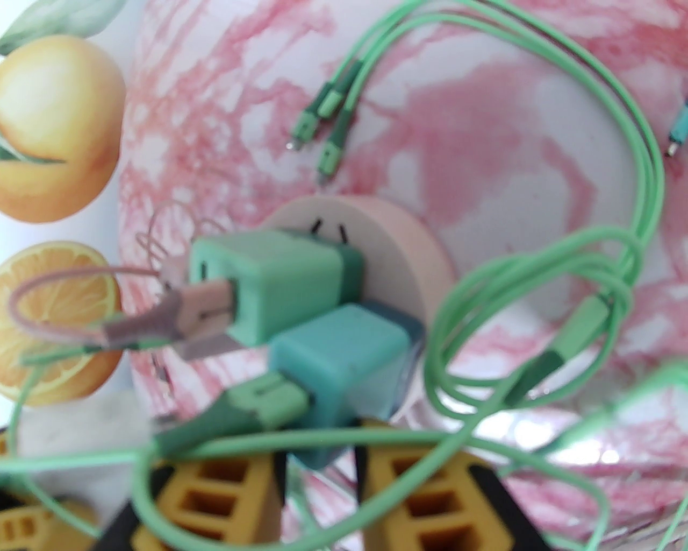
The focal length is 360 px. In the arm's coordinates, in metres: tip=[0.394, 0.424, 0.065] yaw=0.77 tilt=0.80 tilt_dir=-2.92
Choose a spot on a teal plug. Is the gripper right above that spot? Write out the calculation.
Teal plug: pixel (344, 350)
Spot straight below the gripper: (330, 439)
Offset right in the picture ≈ 0.003 m
Offset up in the picture ≈ 0.028 m
Picture right, in the arm's axes = (cos(yaw), sin(yaw)) = (cos(0.77), sin(0.77)) = (0.718, 0.696)
Picture up, in the arm's axes = (-sin(yaw), cos(yaw)) = (-0.696, 0.718)
Move = offset right × picture right + offset up × picture up = 0.003 × (0.718, 0.696) + 0.028 × (-0.696, 0.718) = (-0.017, 0.022) m
New position = tip + move = (0.394, 0.424) + (-0.017, 0.022) = (0.377, 0.446) m
Length of the move = √((-0.017)² + 0.022²) = 0.028 m
Lined up (within 0.02 m)? 0.028 ≥ 0.02, so no
